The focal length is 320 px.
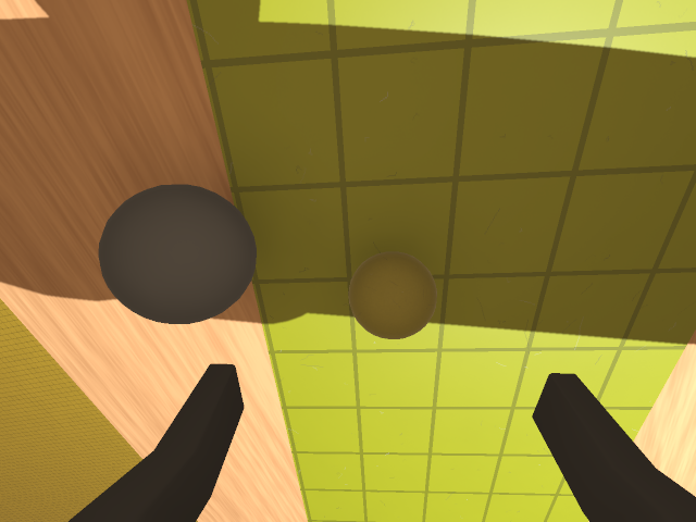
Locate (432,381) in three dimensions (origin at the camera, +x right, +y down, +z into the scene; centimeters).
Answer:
(5.2, 7.4, 19.9)

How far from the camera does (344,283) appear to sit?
0.169m

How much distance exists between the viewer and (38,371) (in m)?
1.399

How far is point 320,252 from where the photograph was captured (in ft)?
0.529

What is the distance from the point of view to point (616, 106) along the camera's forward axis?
12.5 cm

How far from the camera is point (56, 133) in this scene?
0.464 ft

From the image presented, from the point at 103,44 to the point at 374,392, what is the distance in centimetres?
21.8

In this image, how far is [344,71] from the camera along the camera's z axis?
4.89 inches

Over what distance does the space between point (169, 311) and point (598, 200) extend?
0.598 feet

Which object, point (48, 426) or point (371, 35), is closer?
point (371, 35)

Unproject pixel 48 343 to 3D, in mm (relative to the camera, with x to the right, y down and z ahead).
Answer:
(-188, 51, 201)

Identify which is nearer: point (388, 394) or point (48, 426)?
point (388, 394)

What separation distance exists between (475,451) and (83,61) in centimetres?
30.9

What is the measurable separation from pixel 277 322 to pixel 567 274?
15.4cm

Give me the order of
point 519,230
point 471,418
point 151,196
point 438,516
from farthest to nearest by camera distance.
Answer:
1. point 438,516
2. point 471,418
3. point 519,230
4. point 151,196

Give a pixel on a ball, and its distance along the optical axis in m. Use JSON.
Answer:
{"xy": [393, 295], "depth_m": 0.127}

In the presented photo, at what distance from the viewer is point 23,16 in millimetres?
122

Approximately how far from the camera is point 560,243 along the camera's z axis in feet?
0.500
